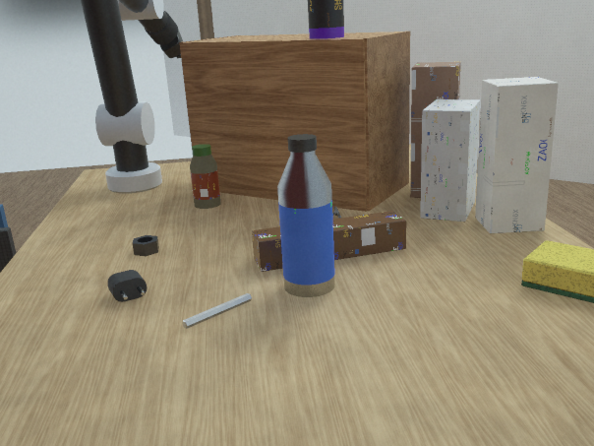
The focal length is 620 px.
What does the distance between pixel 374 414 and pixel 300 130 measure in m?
0.569

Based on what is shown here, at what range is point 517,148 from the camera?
793 mm

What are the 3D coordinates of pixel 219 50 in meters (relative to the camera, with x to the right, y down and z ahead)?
(-0.123, -0.274, 0.996)

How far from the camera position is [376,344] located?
1.902ft

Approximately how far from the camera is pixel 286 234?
66.7cm

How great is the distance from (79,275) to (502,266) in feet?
1.696

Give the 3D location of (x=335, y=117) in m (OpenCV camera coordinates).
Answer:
(0.058, -0.156, 0.925)

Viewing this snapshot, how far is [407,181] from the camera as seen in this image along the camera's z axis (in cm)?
107.4

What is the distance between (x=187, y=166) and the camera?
1282mm

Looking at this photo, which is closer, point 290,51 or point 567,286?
point 567,286

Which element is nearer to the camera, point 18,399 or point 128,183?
point 18,399

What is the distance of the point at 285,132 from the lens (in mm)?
980

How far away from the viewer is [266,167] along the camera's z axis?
1.021 meters

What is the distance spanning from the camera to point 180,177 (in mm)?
1202

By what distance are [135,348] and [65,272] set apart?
241mm

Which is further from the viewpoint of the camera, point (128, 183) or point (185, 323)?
point (128, 183)
